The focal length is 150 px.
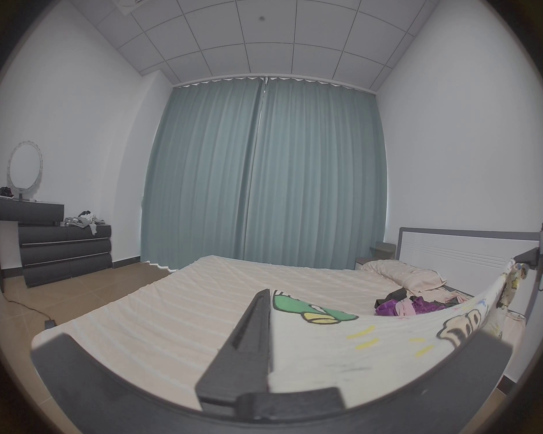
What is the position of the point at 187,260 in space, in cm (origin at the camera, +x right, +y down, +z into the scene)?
(-104.9, 54.6, 169.3)

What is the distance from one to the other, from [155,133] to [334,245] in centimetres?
297.4

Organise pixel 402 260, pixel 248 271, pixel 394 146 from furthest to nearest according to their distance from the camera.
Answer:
pixel 394 146 → pixel 402 260 → pixel 248 271

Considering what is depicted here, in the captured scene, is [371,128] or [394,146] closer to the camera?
[394,146]

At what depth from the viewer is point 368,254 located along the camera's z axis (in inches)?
66.07

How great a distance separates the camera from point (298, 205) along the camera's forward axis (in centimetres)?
165.9

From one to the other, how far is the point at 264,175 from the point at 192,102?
1.695 m

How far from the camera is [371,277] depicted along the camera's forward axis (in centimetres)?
106.6

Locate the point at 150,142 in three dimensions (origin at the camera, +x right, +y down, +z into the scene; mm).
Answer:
(-1786, -1094, 1688)

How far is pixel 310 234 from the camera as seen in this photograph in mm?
1646

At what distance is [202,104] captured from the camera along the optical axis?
1.749 meters

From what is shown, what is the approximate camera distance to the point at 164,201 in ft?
5.656

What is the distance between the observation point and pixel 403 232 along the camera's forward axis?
50.08 inches

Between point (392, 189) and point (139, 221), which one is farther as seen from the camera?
point (139, 221)

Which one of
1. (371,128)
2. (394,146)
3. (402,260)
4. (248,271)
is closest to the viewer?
(248,271)

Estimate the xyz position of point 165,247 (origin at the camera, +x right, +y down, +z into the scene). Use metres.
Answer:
(-1.393, 0.401, 1.713)

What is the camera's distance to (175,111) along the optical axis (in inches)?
69.63

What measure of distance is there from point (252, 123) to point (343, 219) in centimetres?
161.9

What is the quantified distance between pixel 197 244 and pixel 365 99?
10.318 feet

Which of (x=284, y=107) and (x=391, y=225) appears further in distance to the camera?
(x=284, y=107)

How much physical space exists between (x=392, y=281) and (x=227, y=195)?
1.796 m

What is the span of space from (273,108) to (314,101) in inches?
23.20

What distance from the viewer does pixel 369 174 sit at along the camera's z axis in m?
1.644
